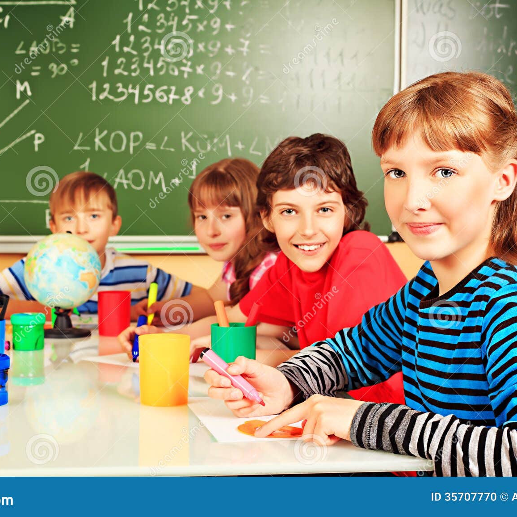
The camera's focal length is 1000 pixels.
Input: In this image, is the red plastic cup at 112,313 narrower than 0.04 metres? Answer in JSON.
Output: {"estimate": false}
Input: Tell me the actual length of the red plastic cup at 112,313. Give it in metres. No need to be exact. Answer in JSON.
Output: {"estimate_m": 0.1}
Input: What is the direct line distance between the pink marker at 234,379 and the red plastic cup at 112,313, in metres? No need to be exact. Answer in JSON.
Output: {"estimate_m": 0.8}
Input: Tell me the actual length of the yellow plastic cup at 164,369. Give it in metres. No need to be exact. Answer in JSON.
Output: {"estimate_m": 0.1}
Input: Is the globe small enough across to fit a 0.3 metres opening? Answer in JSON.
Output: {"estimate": true}
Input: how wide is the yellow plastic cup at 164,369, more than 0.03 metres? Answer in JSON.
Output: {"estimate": true}
